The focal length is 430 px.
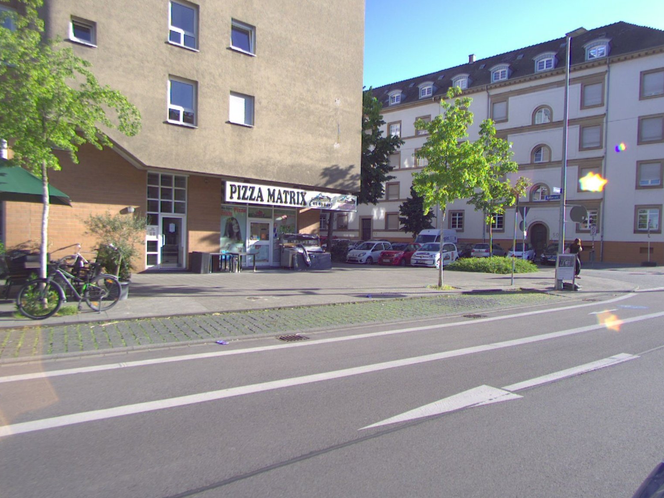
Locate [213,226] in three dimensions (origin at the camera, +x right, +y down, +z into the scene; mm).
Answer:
(-4950, -899, 17912)

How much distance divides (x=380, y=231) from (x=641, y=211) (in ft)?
77.2

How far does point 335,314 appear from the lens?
31.7ft

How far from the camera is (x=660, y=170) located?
102 feet

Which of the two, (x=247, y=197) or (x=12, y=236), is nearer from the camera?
(x=12, y=236)

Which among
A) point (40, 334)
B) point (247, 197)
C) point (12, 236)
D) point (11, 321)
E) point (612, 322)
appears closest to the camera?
point (40, 334)

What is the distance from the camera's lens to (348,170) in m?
20.8

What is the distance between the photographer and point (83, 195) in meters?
14.8

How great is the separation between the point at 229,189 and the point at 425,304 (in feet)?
31.0

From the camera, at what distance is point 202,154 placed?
16161 mm

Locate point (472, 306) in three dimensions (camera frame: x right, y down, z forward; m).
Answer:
(3.68, 1.46, 11.34)

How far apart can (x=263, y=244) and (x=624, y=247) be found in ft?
92.2

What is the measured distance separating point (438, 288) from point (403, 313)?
406 cm

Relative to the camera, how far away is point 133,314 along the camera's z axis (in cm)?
857

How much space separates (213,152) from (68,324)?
32.5 feet

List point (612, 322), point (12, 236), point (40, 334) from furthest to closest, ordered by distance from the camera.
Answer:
point (12, 236) > point (612, 322) > point (40, 334)

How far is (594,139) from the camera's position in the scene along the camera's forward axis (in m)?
33.8

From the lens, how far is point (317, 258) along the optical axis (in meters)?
20.0

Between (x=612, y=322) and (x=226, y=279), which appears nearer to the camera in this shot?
(x=612, y=322)

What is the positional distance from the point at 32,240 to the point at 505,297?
15045 millimetres

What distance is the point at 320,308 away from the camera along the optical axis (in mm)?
10263

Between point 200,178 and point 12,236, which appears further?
point 200,178

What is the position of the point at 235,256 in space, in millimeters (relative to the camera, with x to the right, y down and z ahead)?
(-3966, 277, 17689)
